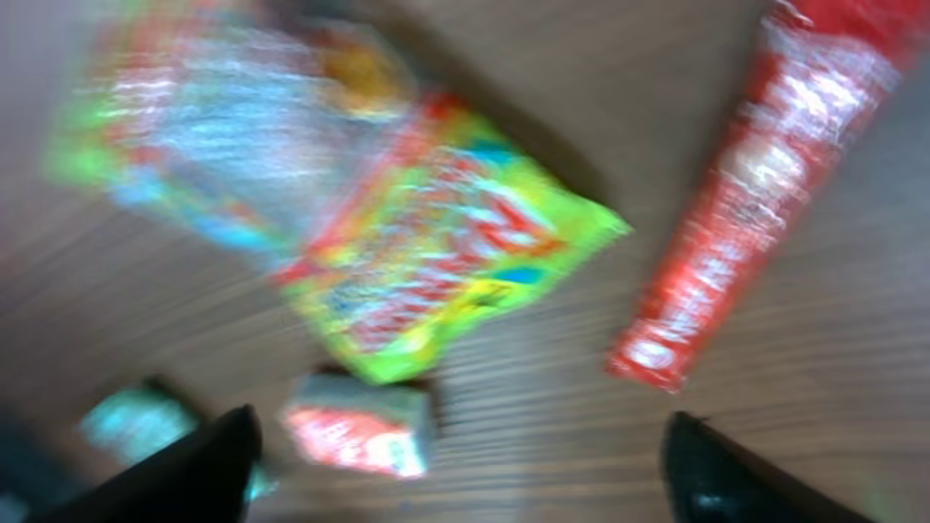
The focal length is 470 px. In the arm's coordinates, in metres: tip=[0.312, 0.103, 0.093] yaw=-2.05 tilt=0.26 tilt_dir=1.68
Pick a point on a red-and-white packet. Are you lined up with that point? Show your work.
Red-and-white packet: at (837, 50)
Going straight down, the gripper lands at: (514, 230)
Error right in the picture ~ 0.081 m
Error up in the picture ~ 0.060 m
Picture right, in the arm's axes = (cos(yaw), sin(yaw)) = (cos(-2.05), sin(-2.05)) = (-0.461, -0.887)
Picture up, in the arm's axes = (-sin(yaw), cos(yaw)) = (0.887, -0.461)
Move = error right * picture right + error up * picture up = 0.081 * (-0.461, -0.887) + 0.060 * (0.887, -0.461) = (0.016, -0.100) m
Goal = tip + move = (0.312, 0.103) + (0.016, -0.100) = (0.328, 0.003) m
Distance to move = sqrt(0.016**2 + (-0.100)**2) = 0.101 m
Lined up (within 0.02 m)? 0.101 >= 0.02, so no
